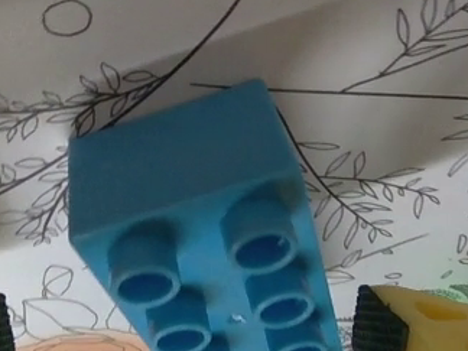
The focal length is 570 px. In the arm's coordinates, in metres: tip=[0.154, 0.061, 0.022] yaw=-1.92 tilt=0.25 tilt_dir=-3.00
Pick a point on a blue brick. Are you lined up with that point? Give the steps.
Blue brick: at (208, 246)
Going straight down, the gripper lands at: (183, 314)
Gap right in the image ≈ 0.004 m
Gap up in the image ≈ 0.022 m
Image right, in the arm's axes = (cos(yaw), sin(yaw)) = (cos(-1.92), sin(-1.92)) = (-0.342, -0.940)
Image up, in the arm's axes = (-sin(yaw), cos(yaw)) = (0.940, -0.342)
Move = gap right · image right + gap up · image up = 0.004 · (-0.342, -0.940) + 0.022 · (0.940, -0.342) = (0.019, -0.011) m
Goal = tip + move = (0.154, 0.061) + (0.019, -0.011) = (0.173, 0.050) m
Distance to move = √(0.019² + (-0.011)²) = 0.022 m
Lined up (within 0.02 m)? 0.022 ≥ 0.02, so no
